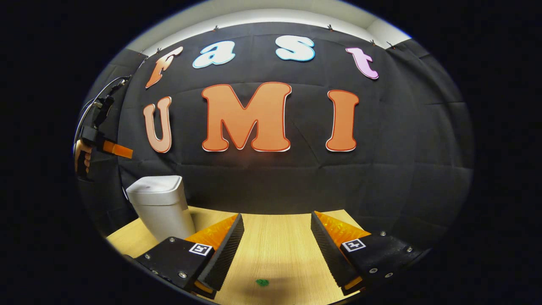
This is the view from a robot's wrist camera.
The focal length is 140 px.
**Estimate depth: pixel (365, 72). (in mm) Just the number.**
455

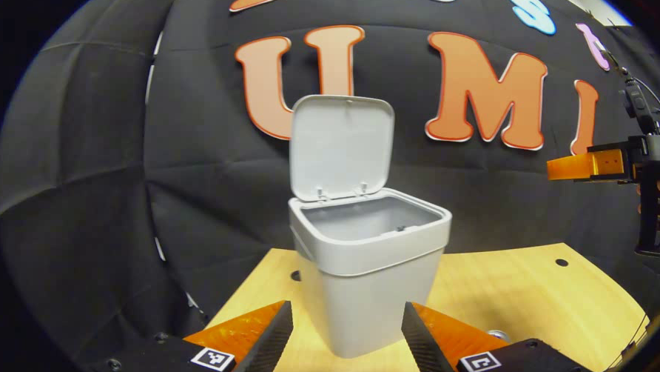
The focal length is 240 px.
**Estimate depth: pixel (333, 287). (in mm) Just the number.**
280

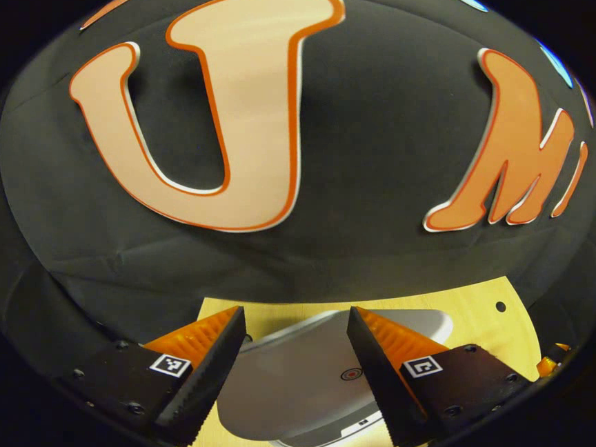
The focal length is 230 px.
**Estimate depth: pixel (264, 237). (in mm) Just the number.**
317

